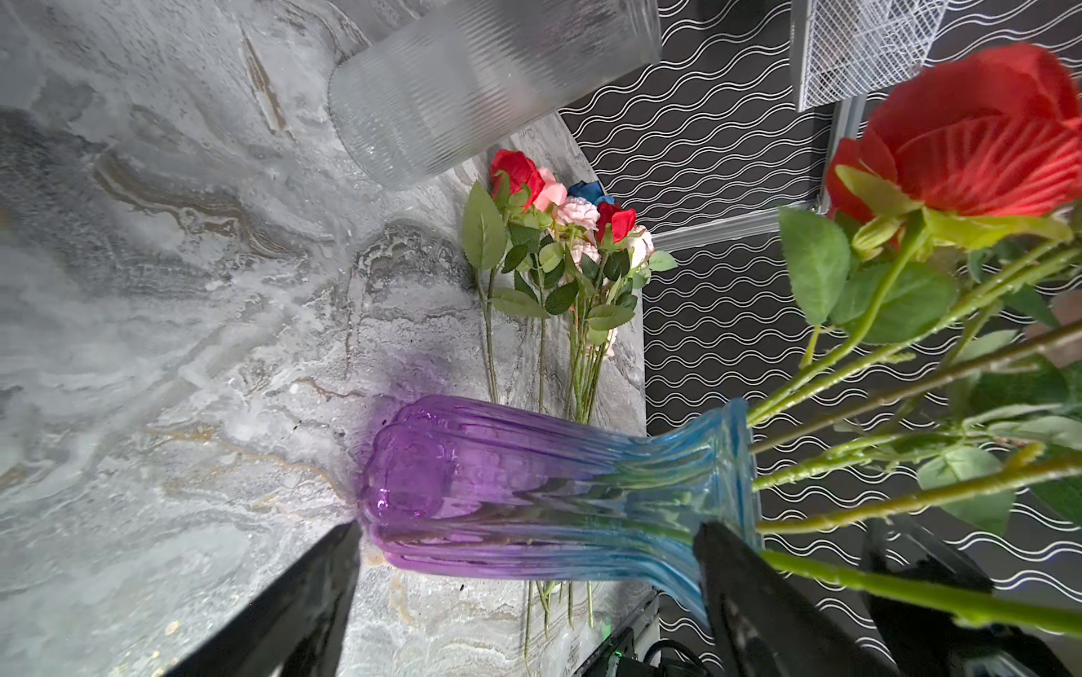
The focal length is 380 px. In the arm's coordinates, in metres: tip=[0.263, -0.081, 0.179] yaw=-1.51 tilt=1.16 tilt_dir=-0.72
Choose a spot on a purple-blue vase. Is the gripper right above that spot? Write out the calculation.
Purple-blue vase: pixel (535, 509)
Going straight down, the gripper lands at: (220, 480)
Error right in the image: about 0.091 m
Error up in the image: about -0.016 m
Image right, in the arm's axes = (cos(yaw), sin(yaw)) = (cos(-1.51), sin(-1.51)) = (0.061, -0.998)
Image up, in the arm's axes = (-sin(yaw), cos(yaw)) = (0.998, 0.061)
Move = error right * image right + error up * image up = 0.091 * (0.061, -0.998) + (-0.016) * (0.998, 0.061) = (-0.010, -0.092) m
New position = tip + move = (0.263, -0.081) + (-0.010, -0.092) = (0.253, -0.173) m
Length of the move = sqrt((-0.010)^2 + (-0.092)^2) = 0.093 m
Lined up (within 0.02 m)? 0.093 >= 0.02, so no
